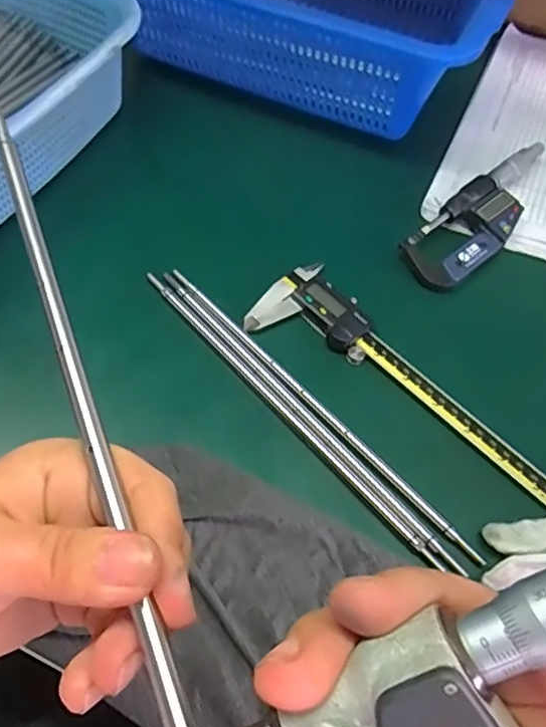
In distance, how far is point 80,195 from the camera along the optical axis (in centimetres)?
49.1

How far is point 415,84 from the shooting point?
0.48 metres

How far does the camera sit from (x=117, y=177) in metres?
0.51

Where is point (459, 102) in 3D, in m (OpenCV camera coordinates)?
(0.170, -0.242, 0.570)

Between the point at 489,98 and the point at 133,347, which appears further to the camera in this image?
the point at 489,98

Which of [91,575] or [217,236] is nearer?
[91,575]

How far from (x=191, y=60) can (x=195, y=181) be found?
0.13 m

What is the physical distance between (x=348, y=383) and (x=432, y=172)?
225 mm

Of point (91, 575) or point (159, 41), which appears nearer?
point (91, 575)

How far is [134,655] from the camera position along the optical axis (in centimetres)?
15.6

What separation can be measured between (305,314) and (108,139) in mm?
261

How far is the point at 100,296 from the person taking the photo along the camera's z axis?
43.7 cm

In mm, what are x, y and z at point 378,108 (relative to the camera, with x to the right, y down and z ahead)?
(87, -215, 514)

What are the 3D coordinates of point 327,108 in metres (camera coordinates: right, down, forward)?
(0.047, -0.227, 0.537)

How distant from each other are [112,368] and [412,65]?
31.8cm

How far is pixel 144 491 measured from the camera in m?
0.18

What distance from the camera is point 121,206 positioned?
0.49 m

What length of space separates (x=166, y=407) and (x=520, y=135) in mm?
406

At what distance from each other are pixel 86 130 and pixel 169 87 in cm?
11.0

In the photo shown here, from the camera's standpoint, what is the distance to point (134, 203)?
50.0cm

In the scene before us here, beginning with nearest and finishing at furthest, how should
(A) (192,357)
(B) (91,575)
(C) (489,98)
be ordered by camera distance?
(B) (91,575)
(A) (192,357)
(C) (489,98)

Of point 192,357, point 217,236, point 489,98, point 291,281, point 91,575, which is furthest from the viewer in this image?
point 489,98

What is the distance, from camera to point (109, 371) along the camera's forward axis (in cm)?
40.1
